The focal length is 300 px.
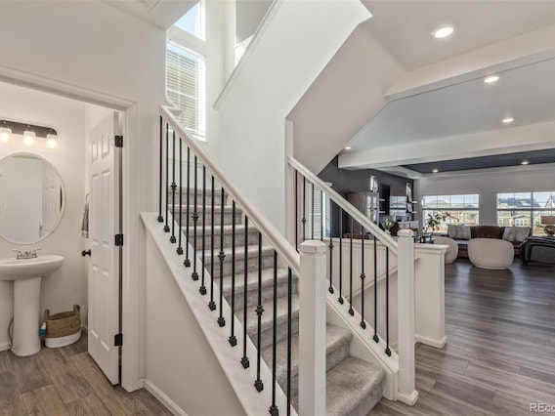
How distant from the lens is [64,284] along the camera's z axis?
337 centimetres

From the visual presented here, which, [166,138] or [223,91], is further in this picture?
[223,91]

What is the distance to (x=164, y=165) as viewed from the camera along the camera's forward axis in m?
2.44

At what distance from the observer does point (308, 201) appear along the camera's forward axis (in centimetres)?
491

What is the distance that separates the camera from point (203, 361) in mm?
1740

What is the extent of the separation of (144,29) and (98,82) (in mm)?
595

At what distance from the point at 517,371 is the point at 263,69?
11.7ft

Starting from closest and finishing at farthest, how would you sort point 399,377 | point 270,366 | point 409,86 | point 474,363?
point 270,366 → point 399,377 → point 474,363 → point 409,86

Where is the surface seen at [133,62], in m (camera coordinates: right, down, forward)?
(-1.09, -1.10, 2.28)

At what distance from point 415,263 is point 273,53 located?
256 cm

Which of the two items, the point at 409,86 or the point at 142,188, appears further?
the point at 409,86

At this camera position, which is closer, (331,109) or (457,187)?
(331,109)

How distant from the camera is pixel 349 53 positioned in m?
2.61

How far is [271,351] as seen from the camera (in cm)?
193

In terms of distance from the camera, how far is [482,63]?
2.63 m

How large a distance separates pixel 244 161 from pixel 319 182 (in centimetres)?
102

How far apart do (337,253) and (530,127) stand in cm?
428

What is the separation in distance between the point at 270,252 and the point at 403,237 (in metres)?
1.18

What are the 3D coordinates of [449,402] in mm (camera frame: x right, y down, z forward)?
(1186, 1340, 2056)

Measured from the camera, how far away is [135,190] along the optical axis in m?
2.28

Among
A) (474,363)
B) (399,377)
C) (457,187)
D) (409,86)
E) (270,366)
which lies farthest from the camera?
(457,187)

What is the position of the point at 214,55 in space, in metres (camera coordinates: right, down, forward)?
(-0.93, -2.26, 4.45)

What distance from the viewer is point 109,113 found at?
8.35ft
